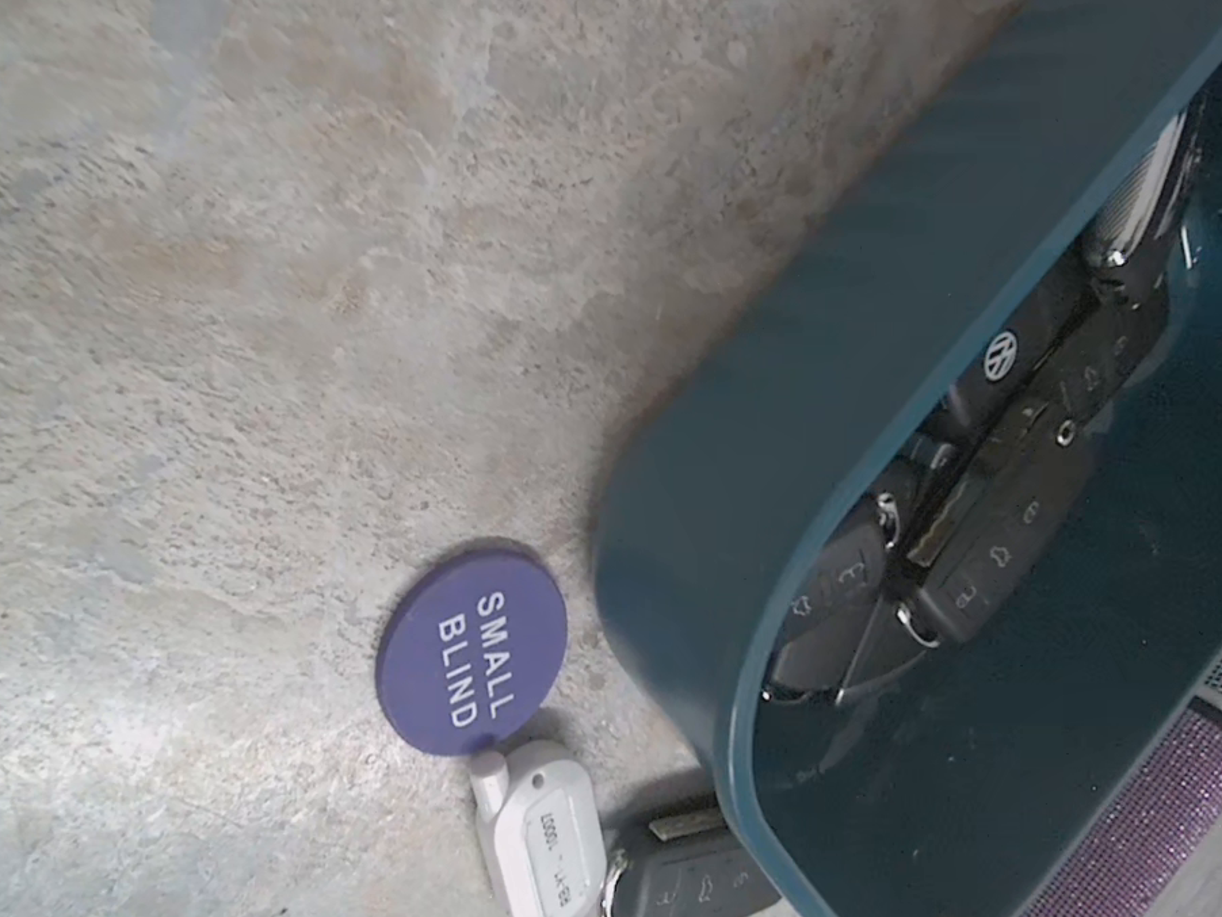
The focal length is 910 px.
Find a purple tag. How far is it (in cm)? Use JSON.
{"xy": [476, 640], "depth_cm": 20.1}
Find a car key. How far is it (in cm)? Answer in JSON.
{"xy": [683, 877], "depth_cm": 24.5}
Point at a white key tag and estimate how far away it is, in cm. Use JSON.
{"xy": [530, 787], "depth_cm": 21.3}
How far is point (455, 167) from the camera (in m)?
0.17
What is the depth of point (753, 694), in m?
0.15
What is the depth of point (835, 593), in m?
0.23
